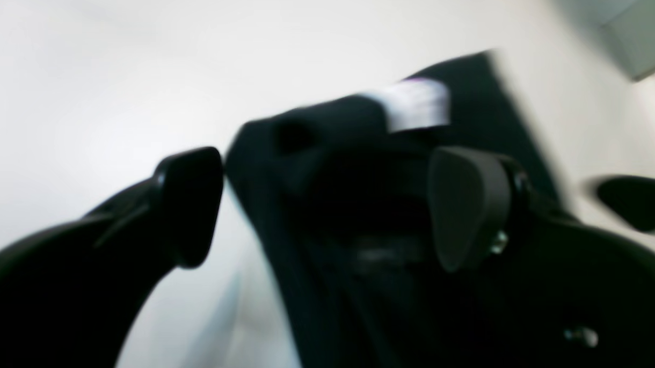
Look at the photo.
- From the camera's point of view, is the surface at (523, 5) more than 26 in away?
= Nope.
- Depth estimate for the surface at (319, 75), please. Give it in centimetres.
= 23.3
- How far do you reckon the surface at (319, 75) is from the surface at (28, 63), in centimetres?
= 18.5
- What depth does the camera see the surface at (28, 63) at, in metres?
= 0.174
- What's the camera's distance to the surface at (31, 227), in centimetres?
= 14.8
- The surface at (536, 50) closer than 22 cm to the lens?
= Nope.
